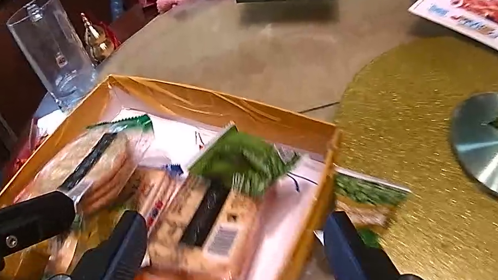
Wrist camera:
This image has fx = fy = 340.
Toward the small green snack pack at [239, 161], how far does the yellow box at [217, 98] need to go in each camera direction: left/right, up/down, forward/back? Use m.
right: 0.016 m, then down: 0.042 m, then back: 0.057 m
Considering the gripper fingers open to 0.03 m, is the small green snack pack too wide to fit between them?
yep
